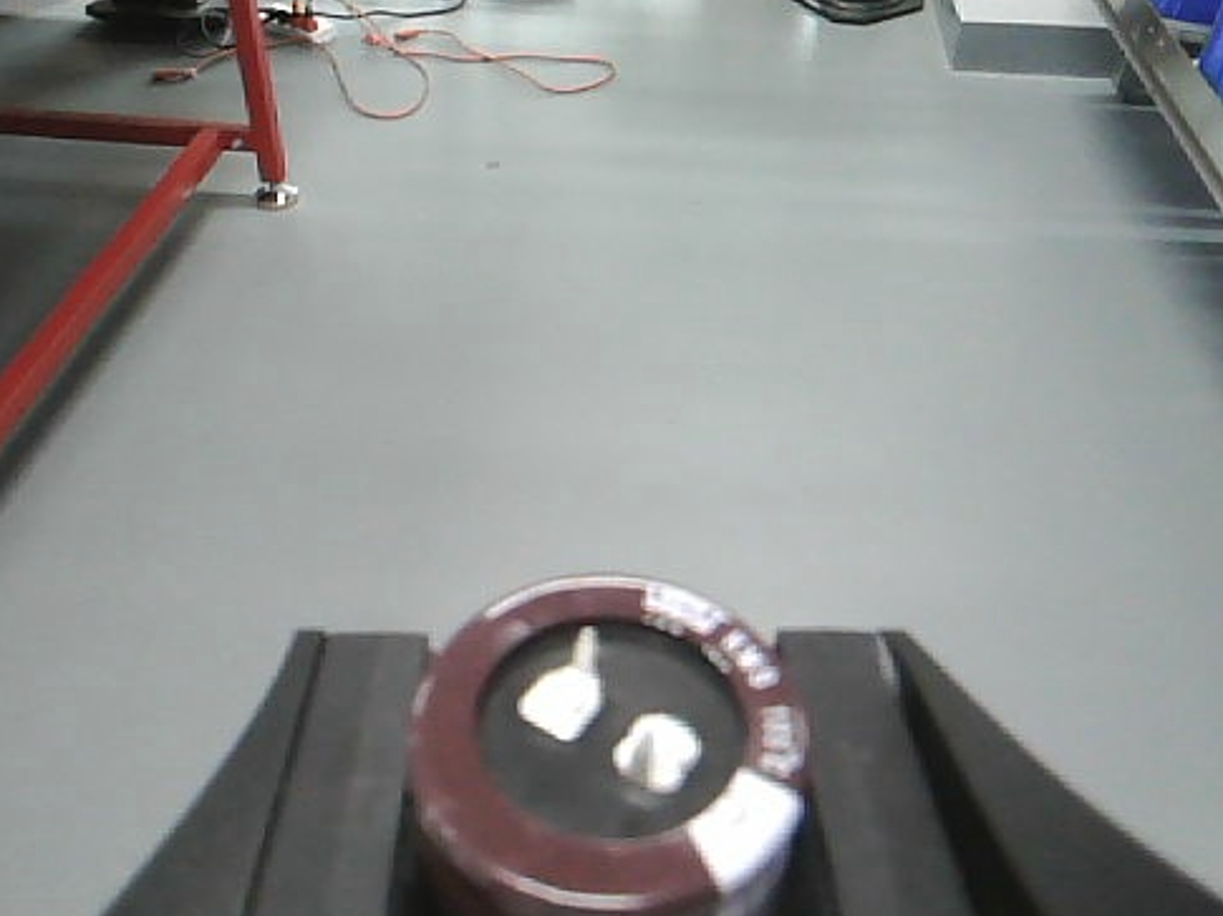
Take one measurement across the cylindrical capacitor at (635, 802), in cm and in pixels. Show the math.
Actual size ≈ 2.9 cm
Edges: (417, 802), (800, 802)
Apparent size = 800 − 417 = 383 px
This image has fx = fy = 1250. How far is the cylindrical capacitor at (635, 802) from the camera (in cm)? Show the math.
Distance from the camera = focal length × actual size / apparent size = 1250 × 2.9 / 383 = 9.5 cm
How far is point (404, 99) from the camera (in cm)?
261.7
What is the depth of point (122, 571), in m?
1.588
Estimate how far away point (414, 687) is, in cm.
11.0
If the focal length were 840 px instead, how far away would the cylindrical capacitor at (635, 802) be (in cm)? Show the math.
Distance from the camera = focal length × actual size / apparent size = 840 × 2.9 / 383 = 6.4 cm
